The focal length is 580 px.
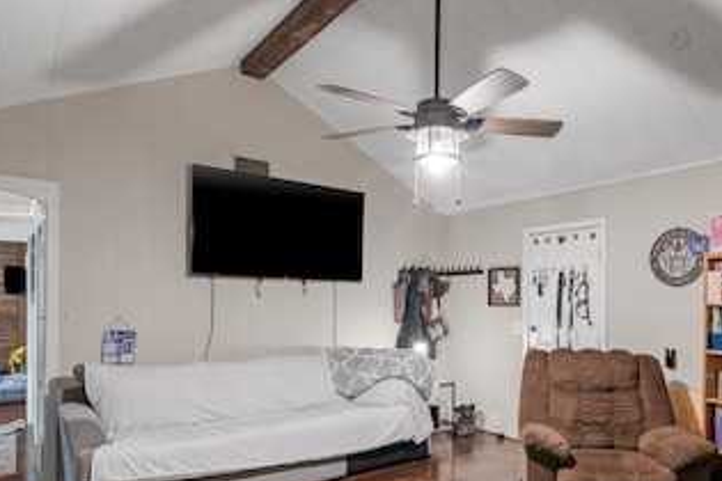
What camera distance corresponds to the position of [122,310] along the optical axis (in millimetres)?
4551

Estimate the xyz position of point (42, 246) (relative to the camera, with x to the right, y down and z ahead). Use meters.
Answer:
(-2.19, 0.09, 4.64)

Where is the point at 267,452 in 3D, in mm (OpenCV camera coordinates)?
(-564, 1374, 3733)

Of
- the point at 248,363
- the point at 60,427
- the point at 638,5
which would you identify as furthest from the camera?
the point at 248,363

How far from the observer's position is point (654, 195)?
3.96m

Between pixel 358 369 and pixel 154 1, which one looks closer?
pixel 154 1

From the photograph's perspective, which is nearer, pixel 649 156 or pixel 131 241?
pixel 649 156

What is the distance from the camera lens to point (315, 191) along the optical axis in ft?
17.2

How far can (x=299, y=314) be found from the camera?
5.22 meters

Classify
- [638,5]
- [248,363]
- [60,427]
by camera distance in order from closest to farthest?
[638,5] → [60,427] → [248,363]

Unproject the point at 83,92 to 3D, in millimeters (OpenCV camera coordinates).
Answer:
(-1835, -974, 4571)

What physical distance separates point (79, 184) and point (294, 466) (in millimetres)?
2455

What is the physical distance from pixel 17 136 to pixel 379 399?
3.05m

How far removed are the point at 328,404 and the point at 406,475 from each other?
34.2 inches

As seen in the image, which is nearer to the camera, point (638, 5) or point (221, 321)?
point (638, 5)

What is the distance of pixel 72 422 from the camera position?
3544 millimetres

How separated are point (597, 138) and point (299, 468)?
309cm

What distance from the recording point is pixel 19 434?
593 cm

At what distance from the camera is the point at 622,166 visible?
4.09 m

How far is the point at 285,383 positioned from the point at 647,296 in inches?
112

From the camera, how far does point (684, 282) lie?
365cm

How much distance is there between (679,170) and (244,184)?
131 inches

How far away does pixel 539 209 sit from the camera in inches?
194
